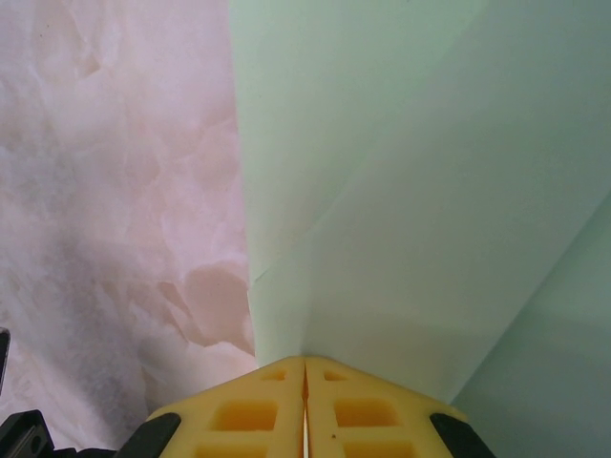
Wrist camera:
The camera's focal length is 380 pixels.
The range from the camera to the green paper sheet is 6.5 centimetres.
